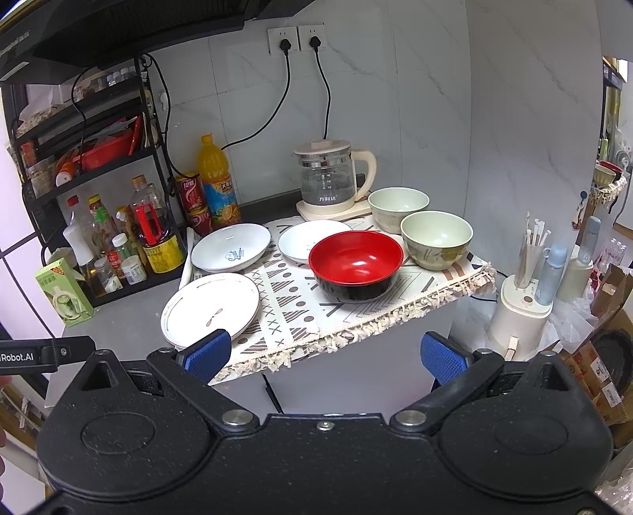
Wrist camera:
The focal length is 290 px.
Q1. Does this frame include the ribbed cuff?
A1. no

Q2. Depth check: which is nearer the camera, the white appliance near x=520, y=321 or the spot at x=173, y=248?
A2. That would be the spot at x=173, y=248.

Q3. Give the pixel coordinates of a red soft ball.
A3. This photo doesn't show any red soft ball.

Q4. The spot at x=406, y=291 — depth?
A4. Estimated at 52.1 centimeters.

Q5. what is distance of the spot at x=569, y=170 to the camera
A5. Roughly 67.8 centimeters from the viewpoint.

